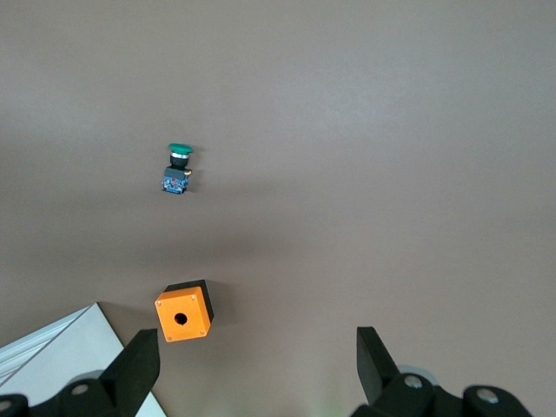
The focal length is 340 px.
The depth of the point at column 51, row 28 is 53 centimeters.
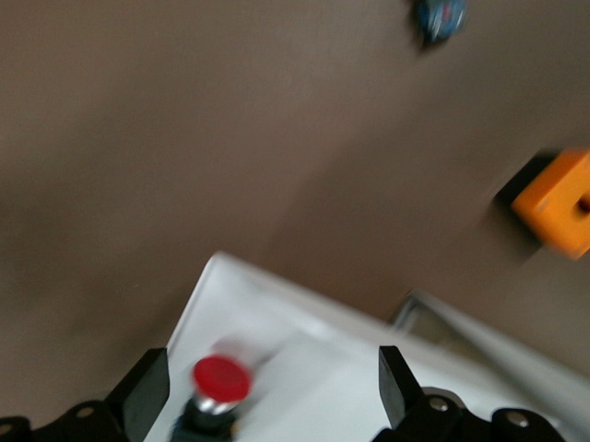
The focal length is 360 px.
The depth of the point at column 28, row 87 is 33 centimeters.
